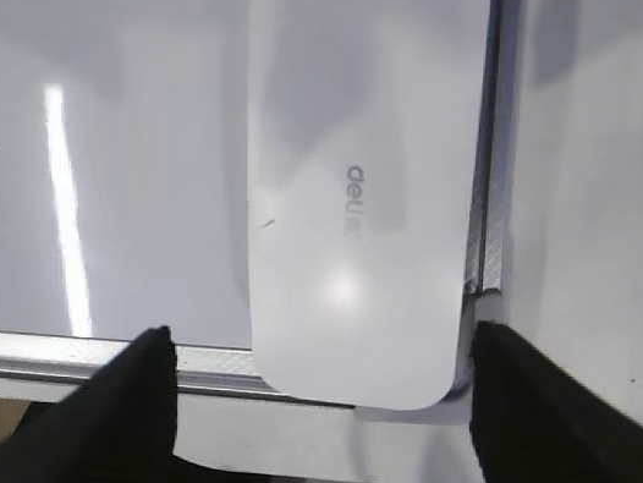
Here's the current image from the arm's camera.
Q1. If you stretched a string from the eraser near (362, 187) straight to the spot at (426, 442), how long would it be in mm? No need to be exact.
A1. 115

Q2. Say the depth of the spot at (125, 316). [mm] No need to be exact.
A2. 225

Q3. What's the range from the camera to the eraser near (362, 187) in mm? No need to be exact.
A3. 161

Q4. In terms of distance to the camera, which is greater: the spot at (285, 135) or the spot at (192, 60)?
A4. spot at (192, 60)

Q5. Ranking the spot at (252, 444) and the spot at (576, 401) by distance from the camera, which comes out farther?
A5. spot at (252, 444)

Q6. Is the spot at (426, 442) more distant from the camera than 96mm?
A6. Yes.

